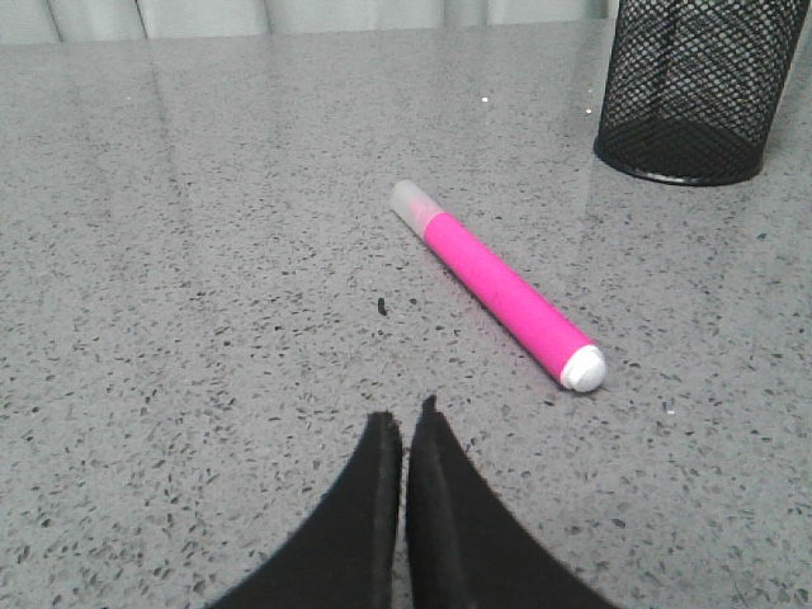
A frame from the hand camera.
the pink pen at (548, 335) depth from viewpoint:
19.2 centimetres
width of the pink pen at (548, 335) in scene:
1.5 centimetres
